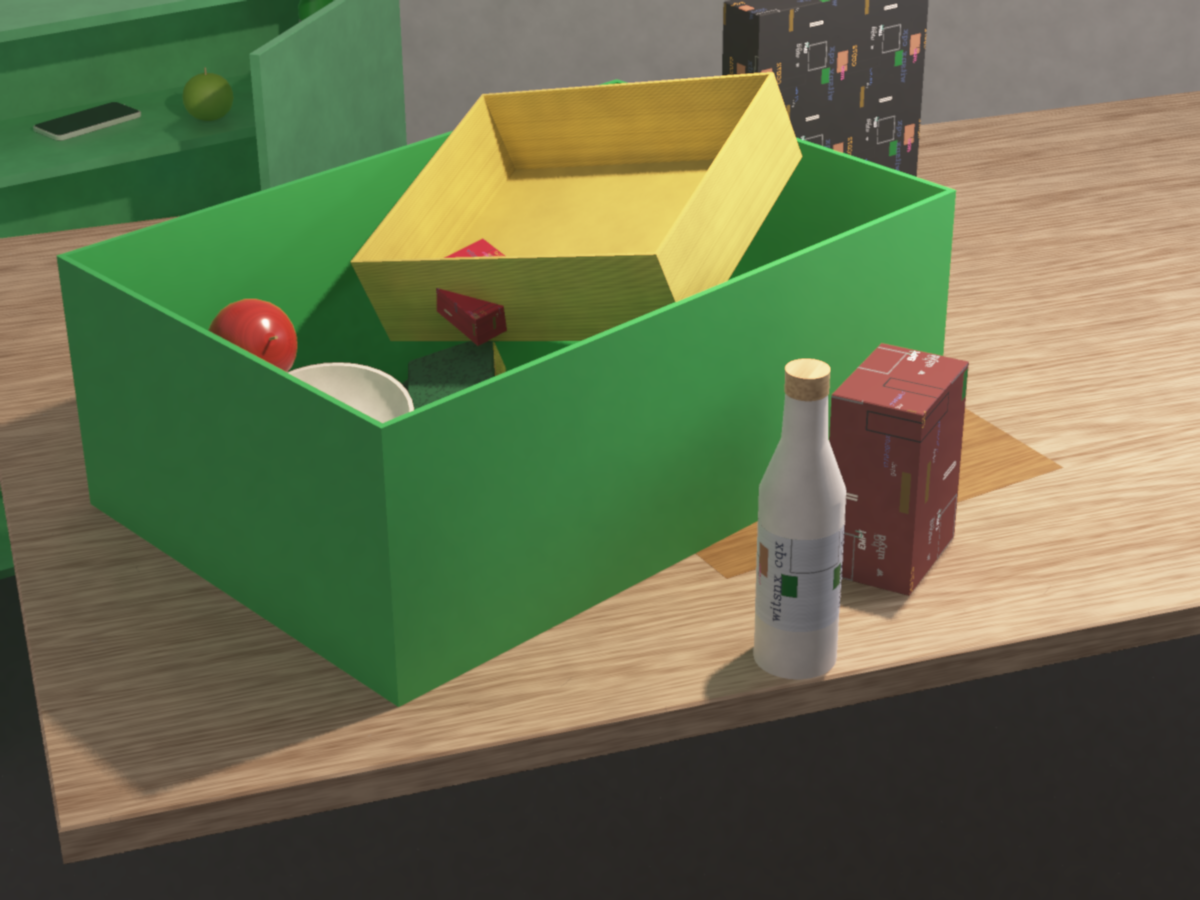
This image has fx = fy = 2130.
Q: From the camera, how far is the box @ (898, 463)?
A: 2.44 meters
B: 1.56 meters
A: B
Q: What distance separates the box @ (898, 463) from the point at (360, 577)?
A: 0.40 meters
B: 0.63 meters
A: A
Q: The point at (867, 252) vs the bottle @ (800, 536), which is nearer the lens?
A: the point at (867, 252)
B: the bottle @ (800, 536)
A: B
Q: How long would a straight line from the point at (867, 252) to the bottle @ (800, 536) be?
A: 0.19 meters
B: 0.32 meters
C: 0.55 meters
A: B
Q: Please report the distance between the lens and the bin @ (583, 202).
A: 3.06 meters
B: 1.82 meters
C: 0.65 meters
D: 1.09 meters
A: B
